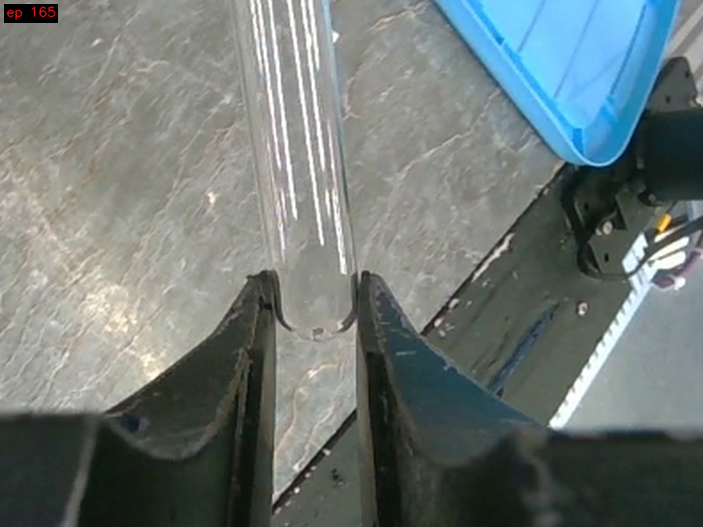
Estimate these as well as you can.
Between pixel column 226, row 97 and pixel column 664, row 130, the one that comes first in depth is pixel column 226, row 97.
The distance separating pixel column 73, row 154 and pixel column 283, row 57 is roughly 14.3 centimetres.
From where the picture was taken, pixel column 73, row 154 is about 24.1 centimetres away.
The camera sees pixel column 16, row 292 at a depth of 23.2 centimetres.
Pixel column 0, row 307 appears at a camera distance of 22.9 centimetres.
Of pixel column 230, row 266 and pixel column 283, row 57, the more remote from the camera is pixel column 230, row 266.
